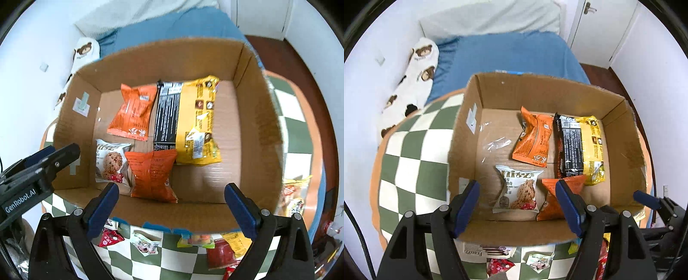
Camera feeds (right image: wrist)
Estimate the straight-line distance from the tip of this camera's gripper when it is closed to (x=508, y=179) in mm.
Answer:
82

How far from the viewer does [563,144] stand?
9.82 inches

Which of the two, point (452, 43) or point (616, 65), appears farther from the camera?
point (616, 65)

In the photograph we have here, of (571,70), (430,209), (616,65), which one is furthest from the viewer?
(616,65)

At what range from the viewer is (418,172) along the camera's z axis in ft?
0.73

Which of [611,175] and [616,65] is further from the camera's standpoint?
[616,65]

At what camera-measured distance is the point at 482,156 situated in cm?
25.8

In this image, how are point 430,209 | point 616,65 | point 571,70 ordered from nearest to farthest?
point 430,209
point 571,70
point 616,65

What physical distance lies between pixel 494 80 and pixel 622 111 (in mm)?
294

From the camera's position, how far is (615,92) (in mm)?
1407

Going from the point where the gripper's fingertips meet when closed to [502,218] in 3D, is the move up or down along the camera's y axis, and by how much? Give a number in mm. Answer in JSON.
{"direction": "down", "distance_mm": 103}

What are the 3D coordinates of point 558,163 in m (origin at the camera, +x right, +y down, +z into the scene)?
(0.083, 0.034, 0.255)

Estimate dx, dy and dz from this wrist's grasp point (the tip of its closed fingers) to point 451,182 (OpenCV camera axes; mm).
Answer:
(-83, 11, 17)

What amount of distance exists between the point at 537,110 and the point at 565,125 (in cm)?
7.1

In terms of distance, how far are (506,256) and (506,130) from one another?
27.7 centimetres

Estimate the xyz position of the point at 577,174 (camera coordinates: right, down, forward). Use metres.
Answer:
(0.114, 0.052, 0.226)

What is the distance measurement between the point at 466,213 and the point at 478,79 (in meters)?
0.21

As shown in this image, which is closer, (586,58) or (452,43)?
(452,43)

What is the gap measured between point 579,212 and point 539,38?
1446 mm

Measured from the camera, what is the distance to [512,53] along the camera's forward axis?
873 millimetres

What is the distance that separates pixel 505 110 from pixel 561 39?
1362mm

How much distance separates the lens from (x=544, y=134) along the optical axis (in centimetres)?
25.2

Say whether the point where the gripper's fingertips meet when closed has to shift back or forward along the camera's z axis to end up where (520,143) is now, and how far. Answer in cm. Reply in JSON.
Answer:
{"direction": "forward", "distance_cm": 11.1}

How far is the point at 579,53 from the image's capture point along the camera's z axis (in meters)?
1.40

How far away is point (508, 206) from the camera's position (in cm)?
20.9

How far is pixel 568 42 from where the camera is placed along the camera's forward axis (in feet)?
4.08

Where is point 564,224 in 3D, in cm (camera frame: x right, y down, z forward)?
(8.1, 13.3, 18.6)
